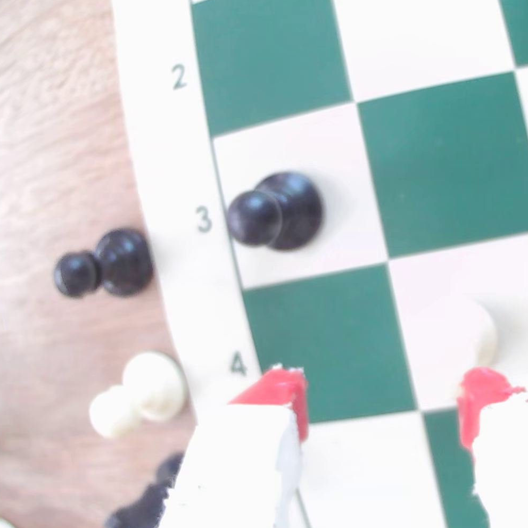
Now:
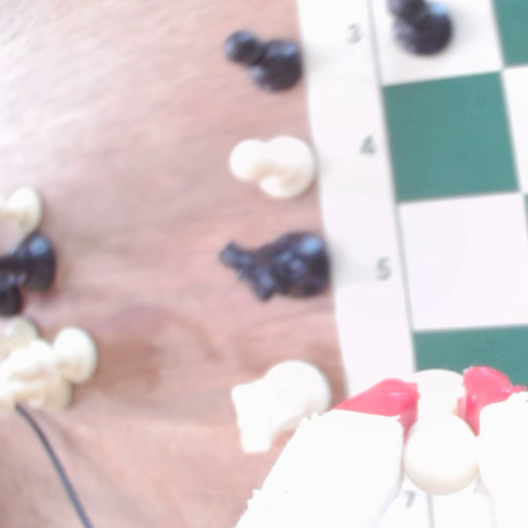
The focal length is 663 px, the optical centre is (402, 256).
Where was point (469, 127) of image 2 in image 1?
[354, 337]
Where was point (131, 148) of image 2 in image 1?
[1, 348]
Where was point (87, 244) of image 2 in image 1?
out of view
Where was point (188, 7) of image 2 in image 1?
[22, 183]
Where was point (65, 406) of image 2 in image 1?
out of view
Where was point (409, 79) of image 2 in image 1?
[274, 280]
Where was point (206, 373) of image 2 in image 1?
out of view
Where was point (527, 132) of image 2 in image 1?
[426, 339]
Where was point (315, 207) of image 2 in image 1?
[196, 427]
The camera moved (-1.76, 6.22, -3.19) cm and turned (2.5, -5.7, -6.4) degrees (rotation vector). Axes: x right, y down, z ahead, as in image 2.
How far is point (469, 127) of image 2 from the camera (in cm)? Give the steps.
In image 1: (354, 337)
Lens distortion: small
With the camera's turn undone = (354, 337) rotated by (-2.5, 5.7, 6.4) degrees = (409, 364)
Disparity in y = 364 - 127 = 237 px
Pixels from centre = 364 - 256 = 108 px
Depth = (focal length * move down - pixels from centre * move ahead) / disparity = (663 * 6.22 - 108 * (-3.19)) / 237 = (4123.86 - (-344.52)) / 237 = 4468.38 / 237 = 18.9 cm
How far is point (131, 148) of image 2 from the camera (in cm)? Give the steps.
In image 1: (1, 348)
Lens distortion: too large to triangulate
Depth by eye ~ 21.4 cm
